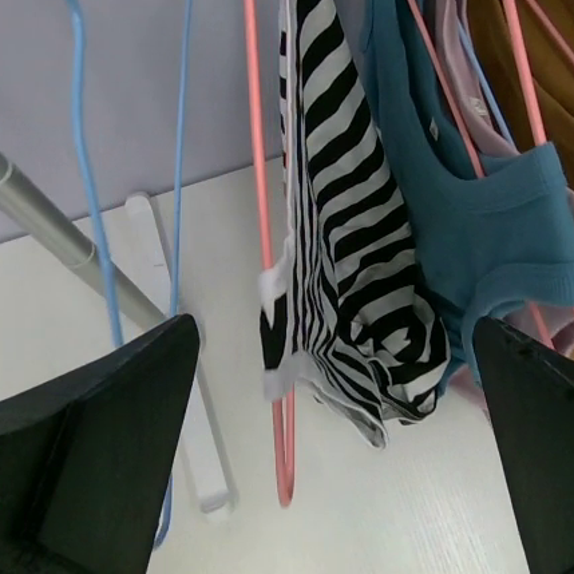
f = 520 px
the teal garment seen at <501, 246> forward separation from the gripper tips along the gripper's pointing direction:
9.5 cm
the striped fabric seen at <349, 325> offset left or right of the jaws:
right by 0.3 cm
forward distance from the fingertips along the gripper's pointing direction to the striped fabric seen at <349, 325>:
21.3 cm
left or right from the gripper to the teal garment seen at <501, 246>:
right
